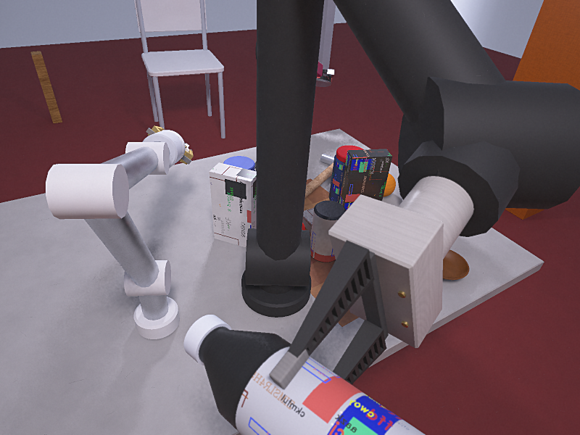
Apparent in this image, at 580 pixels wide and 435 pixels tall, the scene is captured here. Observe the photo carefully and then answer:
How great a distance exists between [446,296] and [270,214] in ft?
1.378

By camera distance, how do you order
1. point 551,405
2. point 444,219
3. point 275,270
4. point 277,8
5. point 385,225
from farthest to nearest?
point 551,405 → point 275,270 → point 277,8 → point 444,219 → point 385,225

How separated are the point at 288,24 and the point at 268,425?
40.3 cm

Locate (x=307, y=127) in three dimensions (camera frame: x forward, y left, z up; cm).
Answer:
(54.1, -2.3, 12.2)

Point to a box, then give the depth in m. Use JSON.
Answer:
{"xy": [233, 202], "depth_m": 0.823}

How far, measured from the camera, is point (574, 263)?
6.028ft

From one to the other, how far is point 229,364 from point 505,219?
220.1 cm

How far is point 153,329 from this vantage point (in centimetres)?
66.4

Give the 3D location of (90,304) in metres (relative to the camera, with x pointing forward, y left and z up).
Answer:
(0.736, 0.367, -0.160)

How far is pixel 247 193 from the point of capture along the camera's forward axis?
2.610 feet

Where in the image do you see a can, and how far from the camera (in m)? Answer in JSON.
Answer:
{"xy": [321, 228], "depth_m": 0.804}

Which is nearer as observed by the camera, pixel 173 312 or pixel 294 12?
pixel 294 12

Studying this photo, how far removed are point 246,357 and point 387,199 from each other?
2.979 feet

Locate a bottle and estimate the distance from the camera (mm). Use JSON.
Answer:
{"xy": [274, 405], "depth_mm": 198}

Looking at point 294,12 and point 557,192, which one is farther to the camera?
point 294,12

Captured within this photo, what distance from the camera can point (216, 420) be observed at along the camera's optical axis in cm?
58.0

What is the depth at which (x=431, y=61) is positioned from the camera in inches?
12.21

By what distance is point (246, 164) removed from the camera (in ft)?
3.096

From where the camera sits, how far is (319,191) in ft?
3.559

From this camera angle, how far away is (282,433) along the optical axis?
0.191 meters
